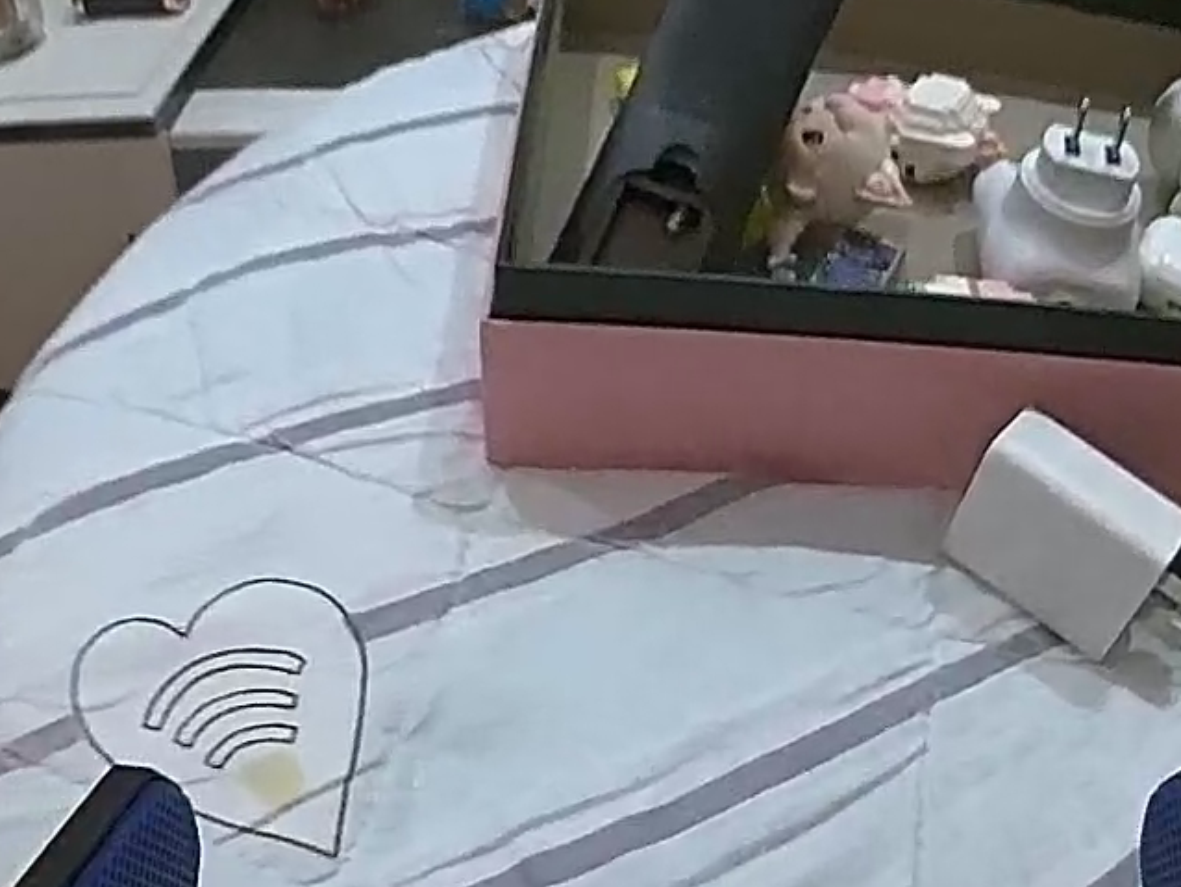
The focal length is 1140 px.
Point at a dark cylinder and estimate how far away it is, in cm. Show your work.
Pixel: (717, 73)
Opposite edges: (637, 78), (775, 140)
Size in pixels = √((775 - 637)² + (140 - 78)²) = 151 px
Actual size ≈ 4.0 cm
Depth = focal length · actual size / size in pixels = 1140 · 4.0 / 151 = 30.2 cm
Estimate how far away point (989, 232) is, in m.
0.320
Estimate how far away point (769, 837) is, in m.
0.212
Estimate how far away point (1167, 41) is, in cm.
42.5
